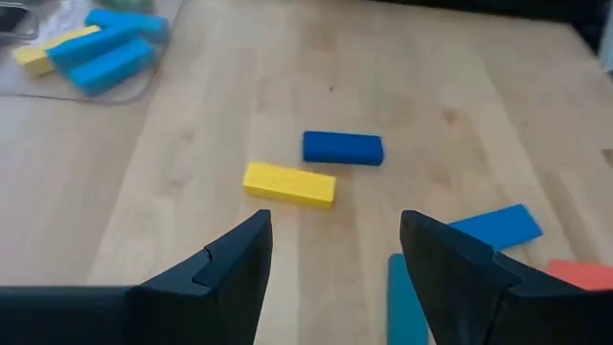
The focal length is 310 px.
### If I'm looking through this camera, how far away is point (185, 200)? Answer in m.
about 0.243 m

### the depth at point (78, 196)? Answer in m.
about 0.234 m

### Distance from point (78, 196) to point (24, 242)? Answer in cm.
about 4.3 cm

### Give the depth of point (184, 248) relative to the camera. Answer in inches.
about 8.8 in

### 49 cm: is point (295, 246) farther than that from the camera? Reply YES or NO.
NO

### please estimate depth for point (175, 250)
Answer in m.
about 0.222 m

